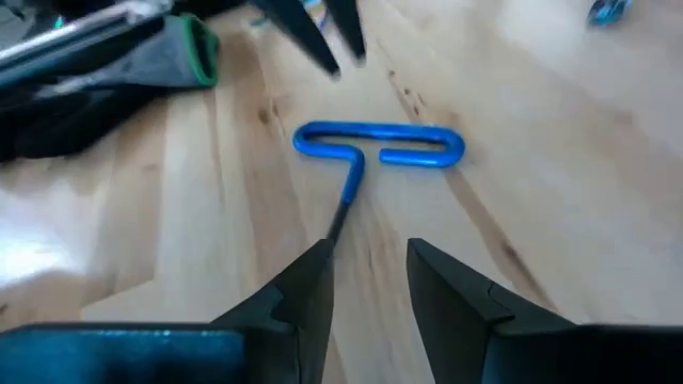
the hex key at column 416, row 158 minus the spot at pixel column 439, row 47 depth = -6.7 centimetres
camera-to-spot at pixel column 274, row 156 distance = 22.6 centimetres
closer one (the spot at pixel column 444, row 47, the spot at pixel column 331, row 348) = The spot at pixel column 331, row 348
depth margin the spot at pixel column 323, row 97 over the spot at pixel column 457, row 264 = 16.6 centimetres
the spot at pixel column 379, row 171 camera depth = 19.7 centimetres
